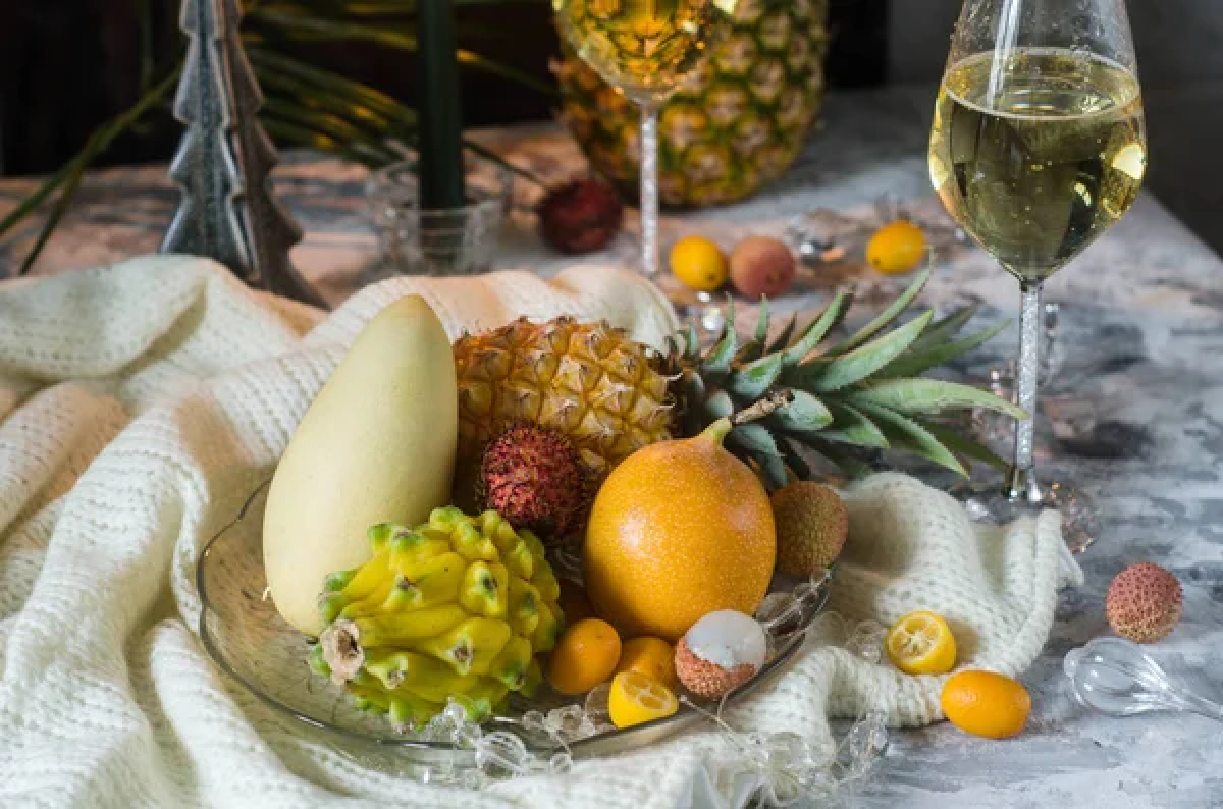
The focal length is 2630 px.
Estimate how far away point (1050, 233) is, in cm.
115.3
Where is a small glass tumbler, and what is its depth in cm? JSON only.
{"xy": [443, 225], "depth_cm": 151.3}
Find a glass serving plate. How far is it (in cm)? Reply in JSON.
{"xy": [331, 710], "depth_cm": 104.3}
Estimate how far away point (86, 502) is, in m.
1.169
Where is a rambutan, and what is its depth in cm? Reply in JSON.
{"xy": [535, 481], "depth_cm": 107.8}
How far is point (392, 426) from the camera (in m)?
1.068
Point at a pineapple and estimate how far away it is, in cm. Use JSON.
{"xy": [728, 382], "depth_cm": 117.6}
